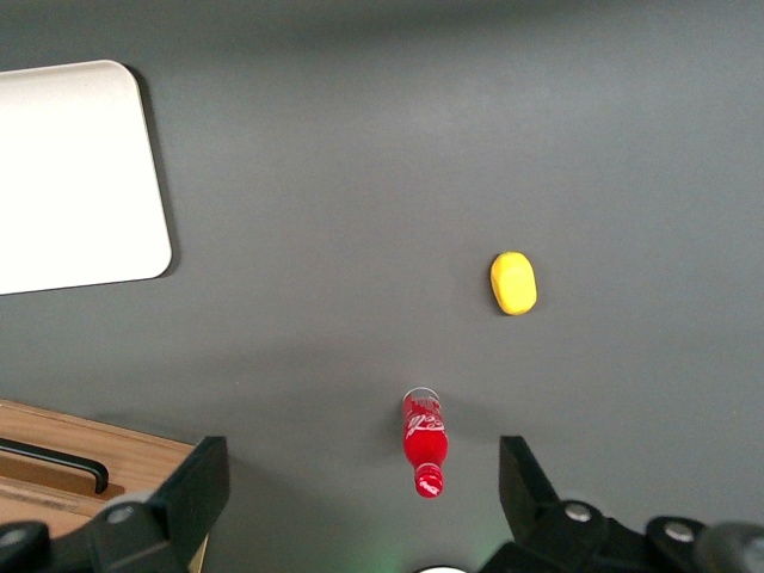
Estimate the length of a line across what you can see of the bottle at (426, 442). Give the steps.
Actual span: about 4.8 cm
Endpoints: (403, 443), (446, 442)
Apparent span = sqrt((446 - 403)^2 + (443 - 442)^2) = 43 px
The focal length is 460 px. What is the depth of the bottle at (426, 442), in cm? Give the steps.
Distance from the camera = focal length * actual span / apparent span = 460 * 4.8 / 43 = 51.3 cm
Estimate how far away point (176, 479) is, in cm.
11.2
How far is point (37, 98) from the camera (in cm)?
56.4
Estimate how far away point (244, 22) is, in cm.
55.0
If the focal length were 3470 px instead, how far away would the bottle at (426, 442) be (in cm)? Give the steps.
Distance from the camera = focal length * actual span / apparent span = 3470 * 4.8 / 43 = 387.3 cm
